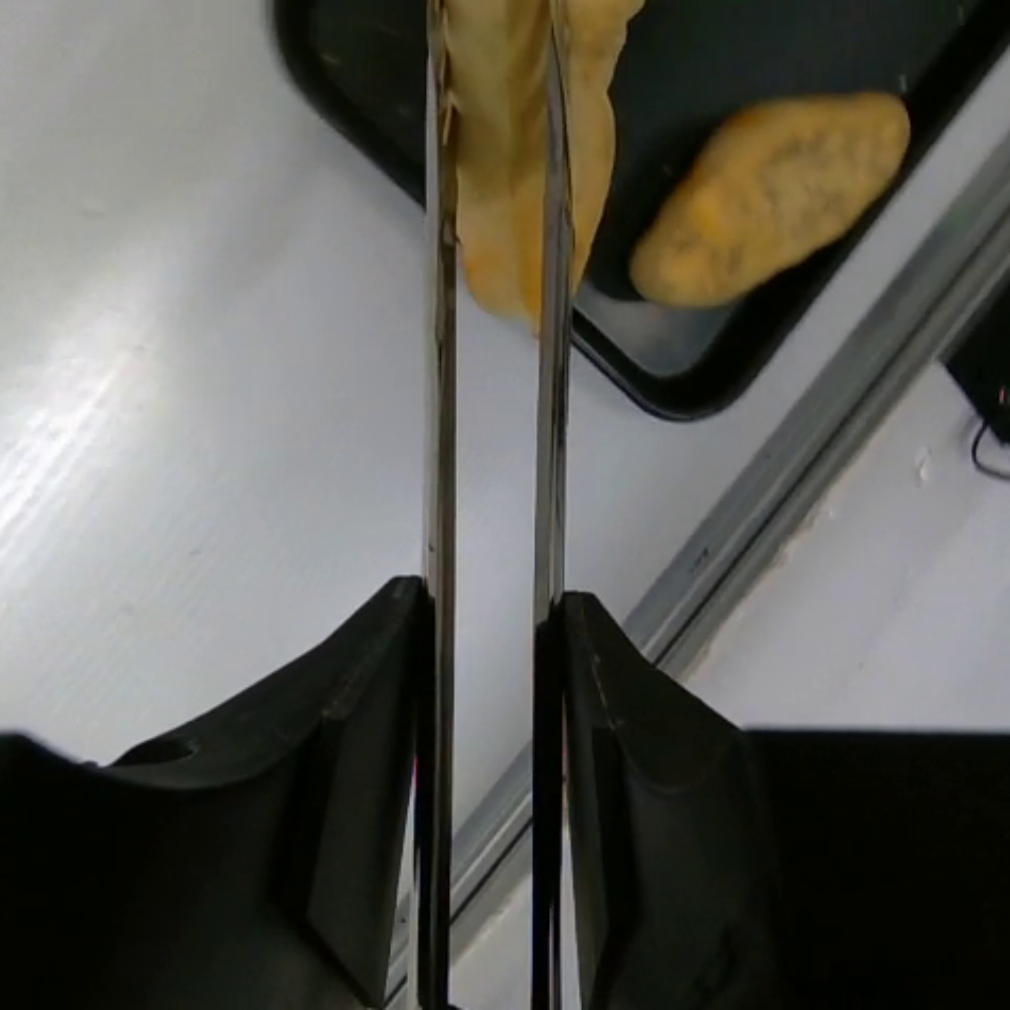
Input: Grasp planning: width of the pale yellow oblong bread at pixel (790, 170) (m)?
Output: roughly 0.063 metres
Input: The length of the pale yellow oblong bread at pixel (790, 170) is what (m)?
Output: I'd say 0.129 metres.
